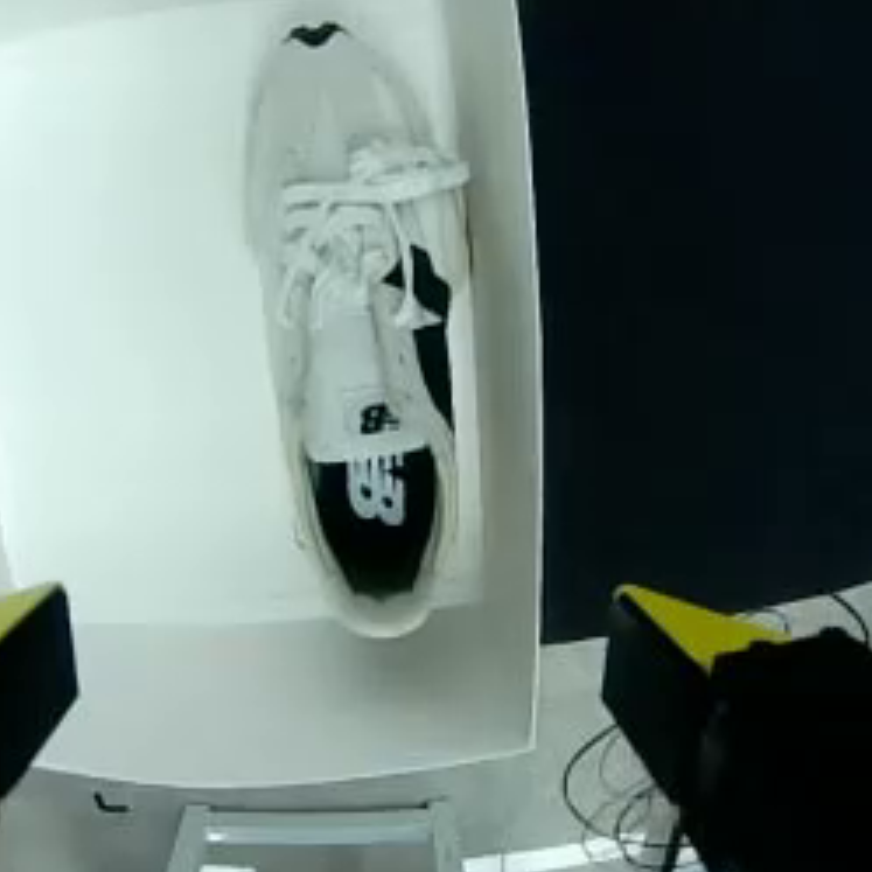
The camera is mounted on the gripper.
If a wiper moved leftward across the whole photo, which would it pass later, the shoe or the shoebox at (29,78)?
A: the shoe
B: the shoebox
B
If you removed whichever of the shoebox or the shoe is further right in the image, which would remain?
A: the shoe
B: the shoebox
B
